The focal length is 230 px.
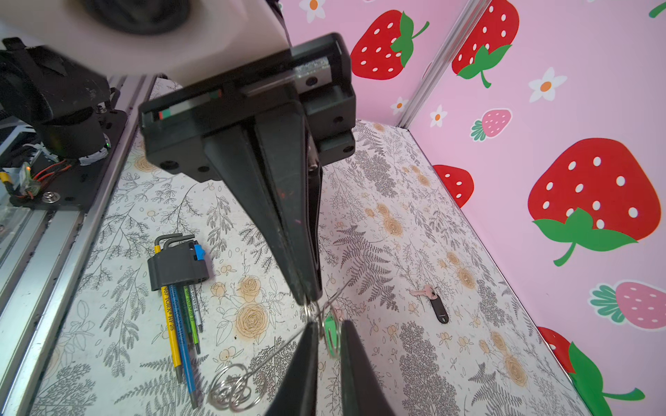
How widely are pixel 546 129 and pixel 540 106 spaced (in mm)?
49

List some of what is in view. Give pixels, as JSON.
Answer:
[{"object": "green-tagged key", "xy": [330, 333]}]

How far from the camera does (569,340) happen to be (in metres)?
0.44

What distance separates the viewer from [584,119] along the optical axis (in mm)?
434

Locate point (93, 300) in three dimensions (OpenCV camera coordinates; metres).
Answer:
(-0.258, 0.101, 0.254)

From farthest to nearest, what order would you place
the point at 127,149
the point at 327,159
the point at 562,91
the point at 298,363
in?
the point at 562,91, the point at 127,149, the point at 327,159, the point at 298,363

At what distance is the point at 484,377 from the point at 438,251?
203mm

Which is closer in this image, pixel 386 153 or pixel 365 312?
pixel 365 312

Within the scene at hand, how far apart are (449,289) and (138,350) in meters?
0.47

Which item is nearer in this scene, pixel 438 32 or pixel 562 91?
pixel 562 91

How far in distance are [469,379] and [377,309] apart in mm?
163

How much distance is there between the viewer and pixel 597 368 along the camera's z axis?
1.328 feet

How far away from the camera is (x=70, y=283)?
258 millimetres

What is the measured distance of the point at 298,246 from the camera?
10.2 centimetres

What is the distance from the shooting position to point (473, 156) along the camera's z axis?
2.043 ft

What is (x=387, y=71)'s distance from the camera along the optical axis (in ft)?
2.32

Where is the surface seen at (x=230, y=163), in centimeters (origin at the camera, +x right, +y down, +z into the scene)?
(-4.2, -1.6, 10.1)

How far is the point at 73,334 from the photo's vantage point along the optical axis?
23.4 cm
